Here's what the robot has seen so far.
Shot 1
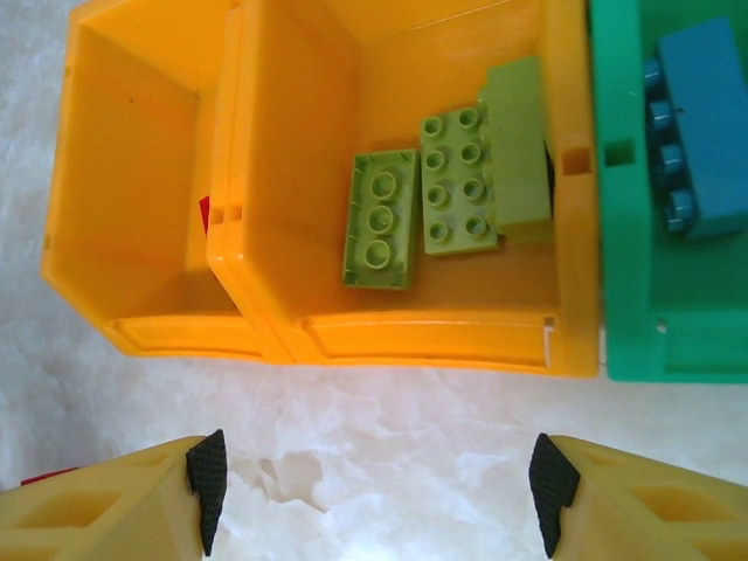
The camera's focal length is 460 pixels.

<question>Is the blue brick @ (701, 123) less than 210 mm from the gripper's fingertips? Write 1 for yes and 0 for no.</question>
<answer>1</answer>
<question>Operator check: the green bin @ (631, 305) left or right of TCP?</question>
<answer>For the green bin @ (631, 305), it's right.</answer>
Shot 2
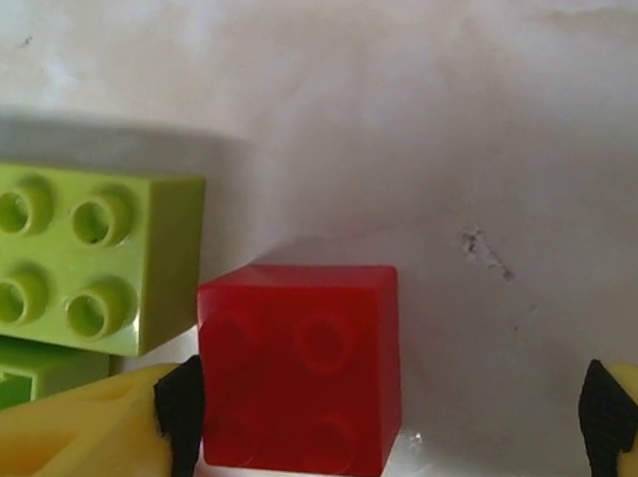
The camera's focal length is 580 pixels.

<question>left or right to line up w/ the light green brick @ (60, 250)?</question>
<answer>The light green brick @ (60, 250)? left.</answer>
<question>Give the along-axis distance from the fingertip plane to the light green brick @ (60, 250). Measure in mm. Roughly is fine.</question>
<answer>It's 20 mm.</answer>
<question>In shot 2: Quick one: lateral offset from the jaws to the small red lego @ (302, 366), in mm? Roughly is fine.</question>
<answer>Just about 14 mm to the left.</answer>
